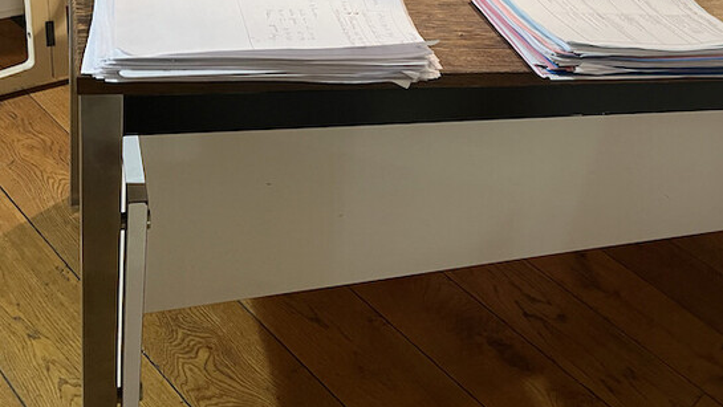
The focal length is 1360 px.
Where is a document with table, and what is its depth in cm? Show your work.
Position in the image: (254, 24)
Endpoints: (92, 21), (415, 29)
Span in pixels = √((415 − 92)² + (29 − 21)²) = 323 px
True span ≈ 28.1 cm
Depth = focal length × true span ÷ span in pixels = 1360 × 28.1 ÷ 323 = 118.3 cm
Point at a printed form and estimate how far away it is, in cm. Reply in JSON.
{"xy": [617, 13], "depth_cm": 132.2}
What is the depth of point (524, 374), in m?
1.57
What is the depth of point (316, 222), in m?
1.30
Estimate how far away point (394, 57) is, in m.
1.19
